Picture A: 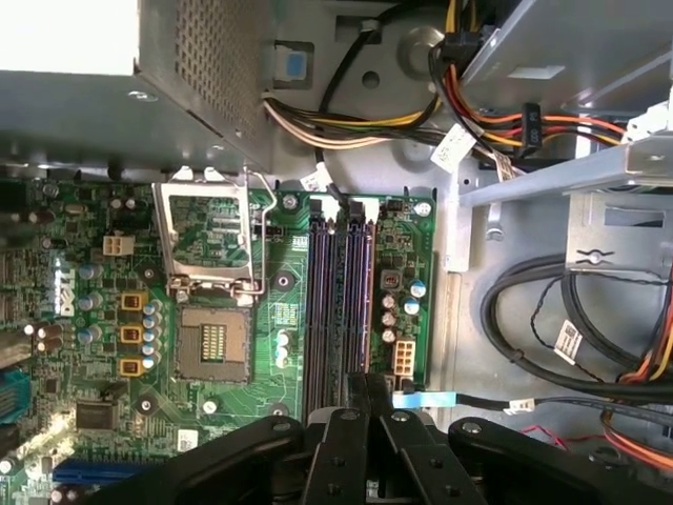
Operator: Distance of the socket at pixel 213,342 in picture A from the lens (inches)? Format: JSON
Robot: {"estimate_in": 9.1}
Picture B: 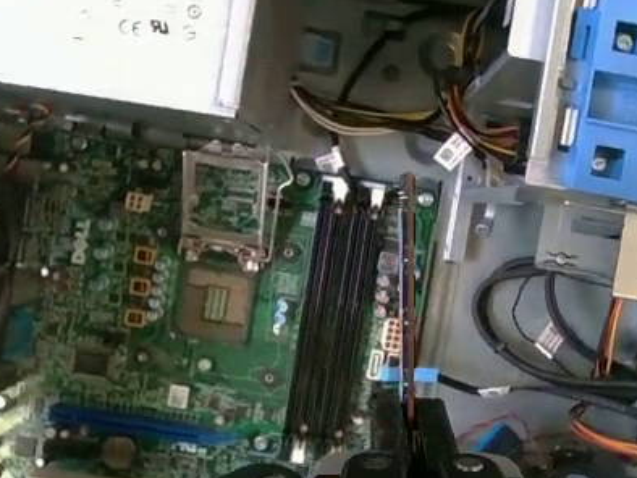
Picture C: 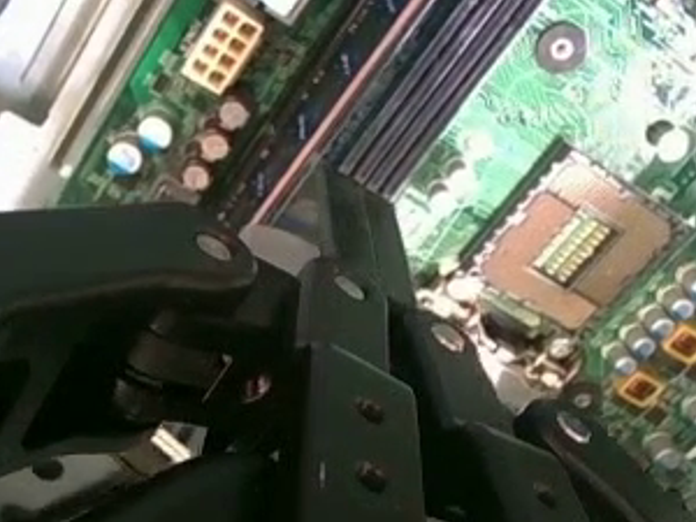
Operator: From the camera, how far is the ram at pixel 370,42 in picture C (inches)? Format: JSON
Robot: {"estimate_in": 7.0}
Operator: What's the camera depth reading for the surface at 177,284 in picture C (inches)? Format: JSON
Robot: {"estimate_in": 4.0}
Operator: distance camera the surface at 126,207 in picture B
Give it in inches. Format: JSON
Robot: {"estimate_in": 14.5}
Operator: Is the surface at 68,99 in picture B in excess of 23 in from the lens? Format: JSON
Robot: {"estimate": false}
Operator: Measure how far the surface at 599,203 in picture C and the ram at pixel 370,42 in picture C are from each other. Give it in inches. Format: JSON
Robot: {"estimate_in": 3.3}
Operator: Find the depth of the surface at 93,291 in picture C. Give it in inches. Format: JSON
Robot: {"estimate_in": 3.6}
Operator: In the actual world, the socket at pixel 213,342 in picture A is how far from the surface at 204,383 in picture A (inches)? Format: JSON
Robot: {"estimate_in": 1.0}
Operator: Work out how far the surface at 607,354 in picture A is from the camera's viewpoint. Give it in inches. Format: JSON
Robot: {"estimate_in": 8.2}
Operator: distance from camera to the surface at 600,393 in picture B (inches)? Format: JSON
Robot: {"estimate_in": 13.6}
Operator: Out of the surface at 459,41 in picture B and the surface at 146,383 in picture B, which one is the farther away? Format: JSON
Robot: {"estimate": "surface at 146,383 in picture B"}
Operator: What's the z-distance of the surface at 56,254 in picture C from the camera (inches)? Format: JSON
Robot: {"estimate_in": 3.7}
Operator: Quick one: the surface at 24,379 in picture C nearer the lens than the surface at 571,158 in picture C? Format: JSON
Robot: {"estimate": true}
